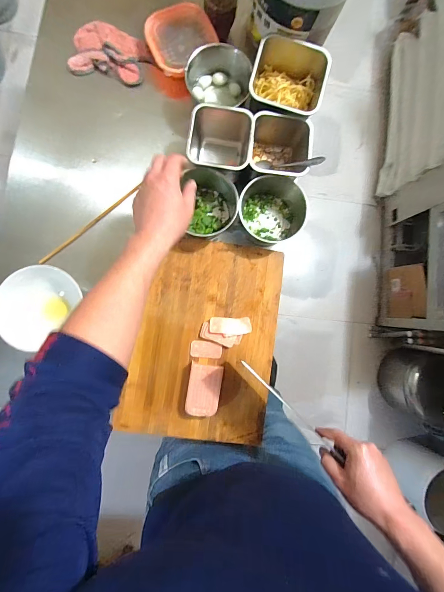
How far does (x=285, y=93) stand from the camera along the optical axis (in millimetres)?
622

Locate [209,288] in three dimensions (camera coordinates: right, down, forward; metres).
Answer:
(-0.027, -0.016, 0.619)

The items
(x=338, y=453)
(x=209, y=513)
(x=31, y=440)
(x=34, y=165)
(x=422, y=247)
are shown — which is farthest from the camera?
(x=422, y=247)

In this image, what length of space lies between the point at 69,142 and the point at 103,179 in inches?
3.84

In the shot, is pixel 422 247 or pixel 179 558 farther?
pixel 422 247

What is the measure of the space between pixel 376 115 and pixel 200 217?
57.49 inches

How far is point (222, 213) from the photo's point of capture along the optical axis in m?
0.647

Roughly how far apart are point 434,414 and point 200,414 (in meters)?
1.179

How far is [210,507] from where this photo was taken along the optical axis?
367 mm

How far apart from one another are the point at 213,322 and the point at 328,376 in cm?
109.6

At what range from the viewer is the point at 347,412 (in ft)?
4.851

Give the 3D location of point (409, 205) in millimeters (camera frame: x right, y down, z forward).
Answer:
(851, -410, 1359)

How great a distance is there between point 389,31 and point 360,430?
202.2cm

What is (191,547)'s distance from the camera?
0.288 metres

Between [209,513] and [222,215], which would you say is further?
[222,215]

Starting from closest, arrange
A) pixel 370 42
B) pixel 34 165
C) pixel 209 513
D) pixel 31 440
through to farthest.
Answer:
1. pixel 31 440
2. pixel 209 513
3. pixel 34 165
4. pixel 370 42

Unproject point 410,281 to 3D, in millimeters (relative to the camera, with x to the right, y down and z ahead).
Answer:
(829, -63, 1316)

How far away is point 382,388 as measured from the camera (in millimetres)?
1515

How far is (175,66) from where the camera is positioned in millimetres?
637

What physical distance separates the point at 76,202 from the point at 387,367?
153.1 centimetres

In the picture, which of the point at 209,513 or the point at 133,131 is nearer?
the point at 209,513

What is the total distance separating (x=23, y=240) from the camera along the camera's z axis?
612 mm

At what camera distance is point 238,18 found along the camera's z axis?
665 mm
